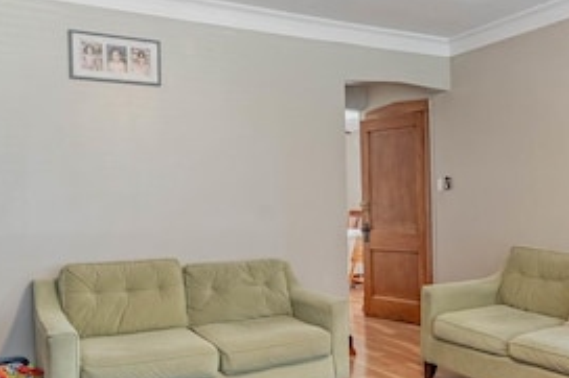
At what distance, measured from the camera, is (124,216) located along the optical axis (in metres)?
3.93

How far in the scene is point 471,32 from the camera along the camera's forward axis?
15.6 feet

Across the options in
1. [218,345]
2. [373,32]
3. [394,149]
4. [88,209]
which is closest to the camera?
[218,345]

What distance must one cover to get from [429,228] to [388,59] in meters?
1.55

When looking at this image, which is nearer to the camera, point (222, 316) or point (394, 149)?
point (222, 316)

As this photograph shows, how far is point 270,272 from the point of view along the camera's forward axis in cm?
399

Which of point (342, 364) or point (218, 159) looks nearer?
point (342, 364)

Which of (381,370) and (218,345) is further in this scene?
(381,370)

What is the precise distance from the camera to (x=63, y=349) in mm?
2864

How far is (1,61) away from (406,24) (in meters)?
2.72

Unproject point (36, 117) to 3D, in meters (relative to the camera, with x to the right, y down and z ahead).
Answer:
(-1.40, -0.39, 3.76)

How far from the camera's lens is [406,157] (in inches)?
222

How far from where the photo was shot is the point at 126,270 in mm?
3692

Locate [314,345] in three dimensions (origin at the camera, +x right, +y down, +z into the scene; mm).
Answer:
(184, 898, 3358)

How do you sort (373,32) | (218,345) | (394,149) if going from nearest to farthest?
(218,345) → (373,32) → (394,149)

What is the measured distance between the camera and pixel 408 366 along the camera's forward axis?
4.15m

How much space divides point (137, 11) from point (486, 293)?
2.92 m

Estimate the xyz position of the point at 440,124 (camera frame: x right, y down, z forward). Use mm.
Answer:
(1393, -565, 5194)

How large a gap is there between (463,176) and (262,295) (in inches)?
82.2

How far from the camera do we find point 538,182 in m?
4.16

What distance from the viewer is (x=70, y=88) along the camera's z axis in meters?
3.85

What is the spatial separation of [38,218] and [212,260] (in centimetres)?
107

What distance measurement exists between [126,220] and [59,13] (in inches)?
50.1
